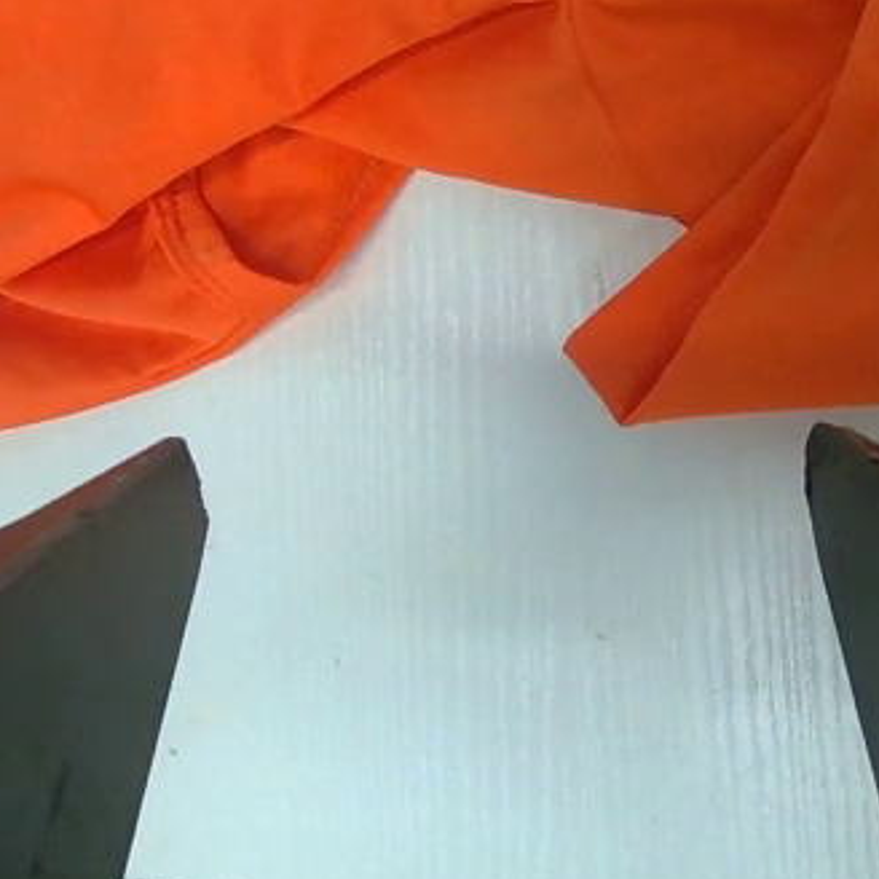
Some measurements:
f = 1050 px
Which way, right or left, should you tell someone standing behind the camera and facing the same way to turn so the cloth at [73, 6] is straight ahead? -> left
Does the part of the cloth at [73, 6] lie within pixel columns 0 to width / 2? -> yes
